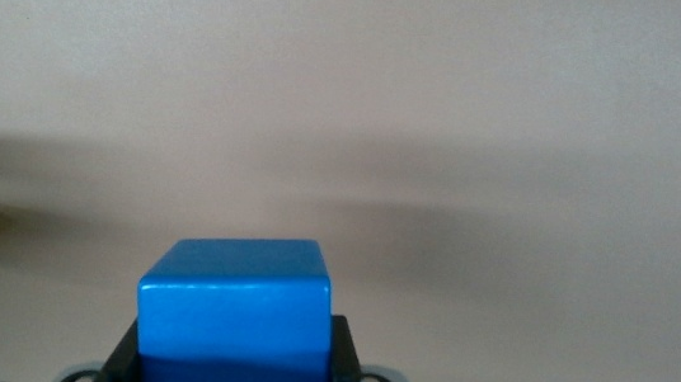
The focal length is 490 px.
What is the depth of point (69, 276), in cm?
41.0
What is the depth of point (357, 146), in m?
0.38
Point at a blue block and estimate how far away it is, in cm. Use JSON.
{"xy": [233, 310], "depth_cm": 13.0}
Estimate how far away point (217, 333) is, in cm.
13.0
